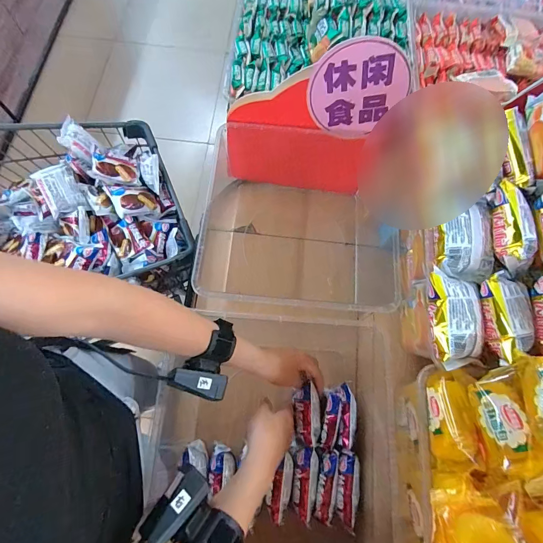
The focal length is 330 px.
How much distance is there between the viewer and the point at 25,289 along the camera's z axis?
25.6 cm

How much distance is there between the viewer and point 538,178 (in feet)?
1.19

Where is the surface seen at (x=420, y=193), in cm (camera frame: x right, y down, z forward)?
(29.3, -15.3, 65.3)

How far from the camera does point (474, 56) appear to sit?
1.812ft

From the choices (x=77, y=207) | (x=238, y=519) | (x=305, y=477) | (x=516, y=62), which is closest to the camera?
(x=238, y=519)

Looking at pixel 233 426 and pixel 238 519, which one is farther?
pixel 233 426

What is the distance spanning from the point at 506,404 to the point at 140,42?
7.499 feet

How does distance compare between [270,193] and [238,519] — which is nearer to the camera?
[238,519]

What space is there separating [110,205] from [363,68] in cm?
52.9

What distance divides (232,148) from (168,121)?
1.51m

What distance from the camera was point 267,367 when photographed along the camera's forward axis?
46.4 centimetres

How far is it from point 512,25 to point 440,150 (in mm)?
210

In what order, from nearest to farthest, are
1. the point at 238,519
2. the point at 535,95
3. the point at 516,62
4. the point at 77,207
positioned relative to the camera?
the point at 238,519, the point at 535,95, the point at 516,62, the point at 77,207

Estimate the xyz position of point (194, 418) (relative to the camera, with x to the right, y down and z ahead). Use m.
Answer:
(-0.125, 0.239, 0.541)

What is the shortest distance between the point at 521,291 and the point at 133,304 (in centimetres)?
39.5

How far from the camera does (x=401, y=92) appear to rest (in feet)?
1.71

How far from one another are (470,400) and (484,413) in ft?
0.07

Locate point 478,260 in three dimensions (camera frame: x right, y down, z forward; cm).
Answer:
(22.4, -1.2, 36.1)

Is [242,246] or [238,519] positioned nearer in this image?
[238,519]

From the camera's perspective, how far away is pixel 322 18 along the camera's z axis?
1.877 ft

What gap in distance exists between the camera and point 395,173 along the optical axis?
0.65 m

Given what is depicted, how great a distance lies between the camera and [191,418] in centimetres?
53.9

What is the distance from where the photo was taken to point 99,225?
70.0 cm
